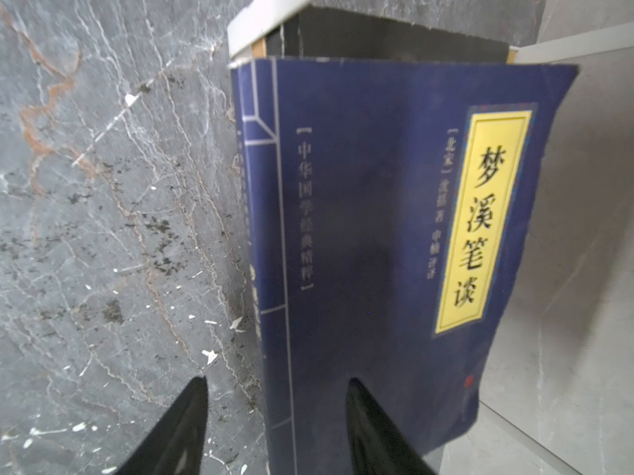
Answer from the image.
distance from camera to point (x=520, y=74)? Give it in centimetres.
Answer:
11.1 centimetres
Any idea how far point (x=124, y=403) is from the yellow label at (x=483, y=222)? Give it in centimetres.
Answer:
20.3 centimetres
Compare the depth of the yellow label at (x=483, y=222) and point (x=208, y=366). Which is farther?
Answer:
point (x=208, y=366)
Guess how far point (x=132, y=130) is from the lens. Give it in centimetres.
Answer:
10.8 centimetres
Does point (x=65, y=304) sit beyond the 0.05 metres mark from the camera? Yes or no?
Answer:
yes
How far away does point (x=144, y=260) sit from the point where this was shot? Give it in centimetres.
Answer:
12.4 centimetres
